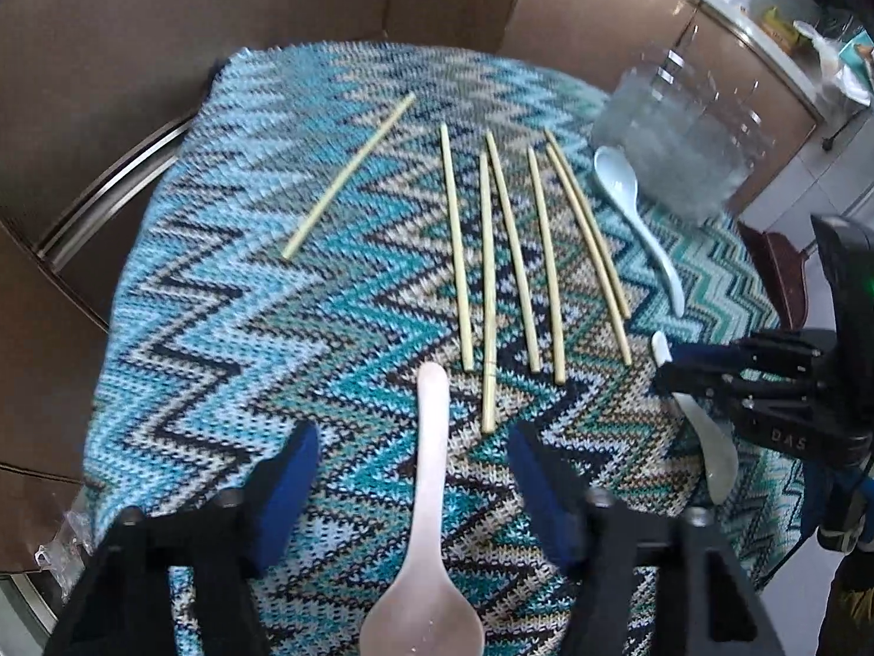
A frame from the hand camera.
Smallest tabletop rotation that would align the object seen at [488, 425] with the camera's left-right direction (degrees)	87
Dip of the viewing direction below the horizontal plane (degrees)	62
